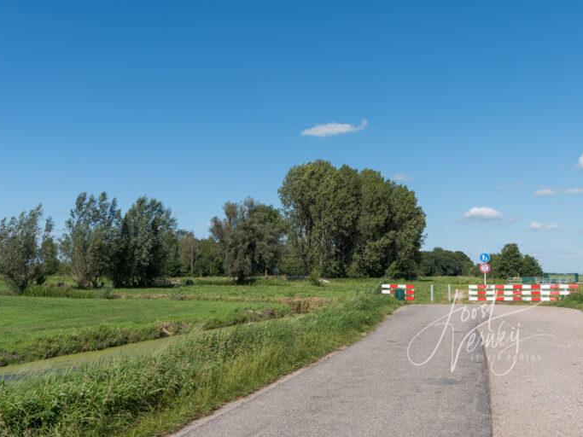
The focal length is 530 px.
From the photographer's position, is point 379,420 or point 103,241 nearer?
point 379,420

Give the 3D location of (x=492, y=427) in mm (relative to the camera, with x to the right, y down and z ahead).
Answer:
(2325, 2419, 6044)

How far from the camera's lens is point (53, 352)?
17.6m

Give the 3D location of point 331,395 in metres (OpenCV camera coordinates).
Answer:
(0.59, 2.59, 7.67)

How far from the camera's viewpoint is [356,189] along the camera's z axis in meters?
71.3

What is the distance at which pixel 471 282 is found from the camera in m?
61.9

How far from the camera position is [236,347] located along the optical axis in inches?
399

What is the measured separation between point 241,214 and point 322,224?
10326 mm

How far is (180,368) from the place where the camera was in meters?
8.04

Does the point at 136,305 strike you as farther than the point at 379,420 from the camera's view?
Yes

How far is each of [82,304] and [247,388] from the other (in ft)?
101

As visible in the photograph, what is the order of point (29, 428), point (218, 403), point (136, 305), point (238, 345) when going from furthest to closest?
point (136, 305)
point (238, 345)
point (218, 403)
point (29, 428)

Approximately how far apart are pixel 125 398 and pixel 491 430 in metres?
4.44

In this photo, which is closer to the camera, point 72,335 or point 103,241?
point 72,335

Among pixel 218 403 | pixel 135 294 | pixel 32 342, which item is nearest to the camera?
pixel 218 403

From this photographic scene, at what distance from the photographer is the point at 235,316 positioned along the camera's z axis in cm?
2642

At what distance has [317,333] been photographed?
12.9m

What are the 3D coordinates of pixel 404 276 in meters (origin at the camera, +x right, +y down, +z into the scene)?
(15.90, 8.25, 73.87)

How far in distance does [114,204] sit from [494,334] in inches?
2274

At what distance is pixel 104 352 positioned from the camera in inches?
712

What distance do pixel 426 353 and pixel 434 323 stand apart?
6.21 meters

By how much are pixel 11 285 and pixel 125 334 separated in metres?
33.8

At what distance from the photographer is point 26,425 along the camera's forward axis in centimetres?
579
